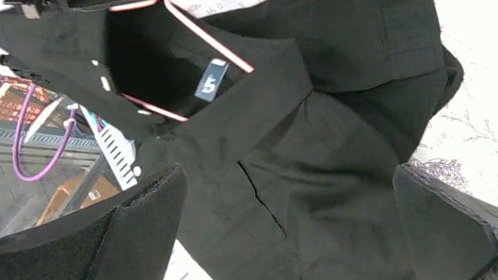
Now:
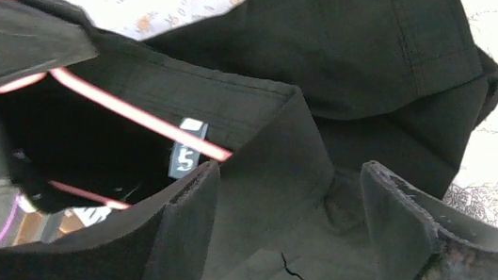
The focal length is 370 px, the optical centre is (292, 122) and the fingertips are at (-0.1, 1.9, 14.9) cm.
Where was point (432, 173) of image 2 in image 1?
[396, 145]
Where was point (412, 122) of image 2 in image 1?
[383, 100]
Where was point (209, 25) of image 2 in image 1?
[238, 14]
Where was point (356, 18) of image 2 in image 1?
[351, 16]
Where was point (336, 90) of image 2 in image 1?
[327, 69]
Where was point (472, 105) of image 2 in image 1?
[433, 91]
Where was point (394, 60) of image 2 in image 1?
[376, 50]
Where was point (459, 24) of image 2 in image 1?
[431, 27]
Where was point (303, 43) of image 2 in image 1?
[307, 32]
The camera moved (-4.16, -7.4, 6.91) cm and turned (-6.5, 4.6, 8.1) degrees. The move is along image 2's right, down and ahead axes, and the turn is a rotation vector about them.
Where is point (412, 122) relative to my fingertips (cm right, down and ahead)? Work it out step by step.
In image 1: (383, 100)
Lens distortion: small
Corrected for the turn = (383, 100) rotated by (6.5, -4.6, -8.1) degrees = (346, 48)
Parallax in y = 48 - 122 = -74 px
Pixels from centre = 48 - 122 = -74 px
Depth = (focal length * move down - pixels from centre * move ahead) / parallax = (370 * (-7.4) - (-74) * 6.91) / (-74) = (-2738 - (-511.34)) / (-74) = -2226.66 / (-74) = 30.1 cm
Right of the camera = (x - centre x) * depth / focal length = (412 - 292) * 30.1 / 370 = 9.8 cm
Down from the camera = (y - centre y) * depth / focal length = (122 - 122) * 30.1 / 370 = 0.0 cm
From the fingertips = (right, down, depth) - fingertips = (9.8, 0.0, 30.1) - (-0.1, 1.9, 14.9) = (9.9, -1.9, 15.2) cm
Between the fingers? no
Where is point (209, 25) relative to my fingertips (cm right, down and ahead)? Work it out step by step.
In image 1: (238, 14)
Lens distortion: small
Corrected for the turn = (238, 14) rotated by (6.5, -4.6, -8.1) degrees = (186, -24)
Parallax in y = -24 - 25 = -49 px
Pixels from centre = -24 - 122 = -146 px
Depth = (focal length * move down - pixels from centre * move ahead) / parallax = (370 * (-7.4) - (-146) * 6.91) / (-49) = (-2738 - (-1008.86)) / (-49) = -1729.14 / (-49) = 35.3 cm
Right of the camera = (x - centre x) * depth / focal length = (209 - 292) * 35.3 / 370 = -7.9 cm
Down from the camera = (y - centre y) * depth / focal length = (25 - 122) * 35.3 / 370 = -9.3 cm
From the fingertips = (right, down, depth) - fingertips = (-7.9, -9.3, 35.3) - (-0.1, 1.9, 14.9) = (-7.8, -11.2, 20.4) cm
Between the fingers? no
